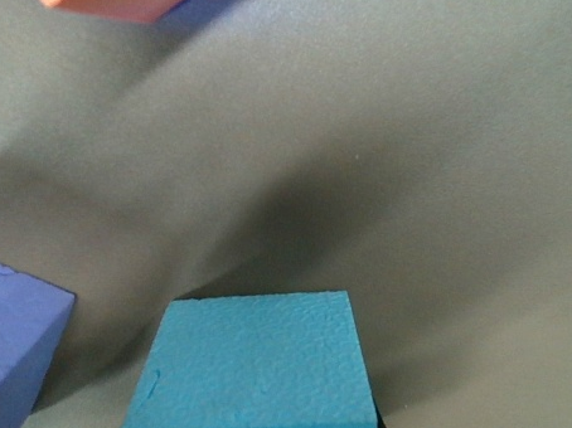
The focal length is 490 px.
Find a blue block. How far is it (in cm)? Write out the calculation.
Location: (250, 426)
Edge pixels: (130, 409), (373, 409)
Apparent size = 373 − 130 = 243 px
True size ≈ 5.7 cm
Distance = focal length × true size / apparent size = 490 × 5.7 / 243 = 11.5 cm
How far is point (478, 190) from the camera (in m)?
0.146
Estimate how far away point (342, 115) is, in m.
0.137
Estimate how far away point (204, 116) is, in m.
0.137
